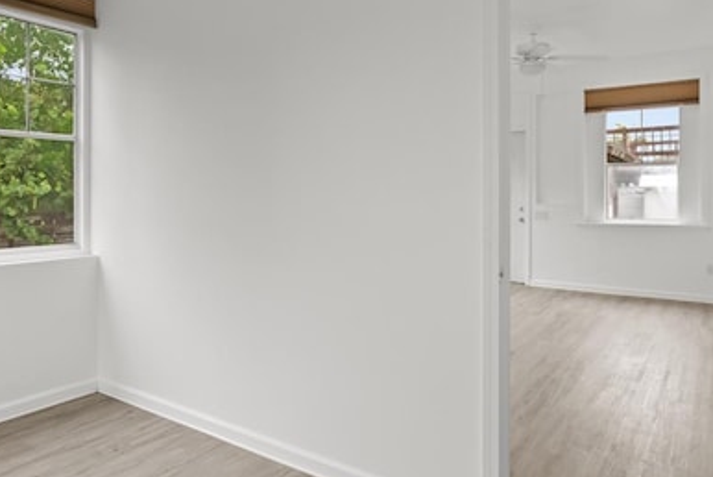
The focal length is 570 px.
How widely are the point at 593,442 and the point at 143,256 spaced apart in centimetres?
260

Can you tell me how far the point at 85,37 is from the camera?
136 inches

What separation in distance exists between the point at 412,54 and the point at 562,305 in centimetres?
493

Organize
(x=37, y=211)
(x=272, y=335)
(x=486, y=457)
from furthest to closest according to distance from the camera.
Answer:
(x=37, y=211) → (x=272, y=335) → (x=486, y=457)

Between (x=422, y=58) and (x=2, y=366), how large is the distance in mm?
2720

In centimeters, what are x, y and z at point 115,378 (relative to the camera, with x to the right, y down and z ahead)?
(-149, 86, 346)

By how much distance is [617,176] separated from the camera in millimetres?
7439

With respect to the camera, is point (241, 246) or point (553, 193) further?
point (553, 193)

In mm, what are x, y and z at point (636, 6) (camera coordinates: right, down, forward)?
(2344, -1969, 5013)

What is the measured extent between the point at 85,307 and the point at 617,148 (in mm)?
6450

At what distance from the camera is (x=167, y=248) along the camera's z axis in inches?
125

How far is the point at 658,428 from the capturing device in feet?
10.7

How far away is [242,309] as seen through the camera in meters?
2.88

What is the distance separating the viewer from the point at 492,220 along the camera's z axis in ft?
6.99

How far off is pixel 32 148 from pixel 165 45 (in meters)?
1.03

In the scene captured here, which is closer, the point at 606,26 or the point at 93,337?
the point at 93,337

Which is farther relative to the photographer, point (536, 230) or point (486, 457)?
point (536, 230)

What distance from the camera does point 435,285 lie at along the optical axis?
2.30 meters

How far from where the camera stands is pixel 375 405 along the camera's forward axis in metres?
2.48

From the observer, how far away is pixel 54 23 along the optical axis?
3274 mm

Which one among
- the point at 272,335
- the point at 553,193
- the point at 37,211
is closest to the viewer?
the point at 272,335

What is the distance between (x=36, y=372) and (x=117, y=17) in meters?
2.16

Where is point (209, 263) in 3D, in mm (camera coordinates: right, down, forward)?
(-786, 131, 3001)
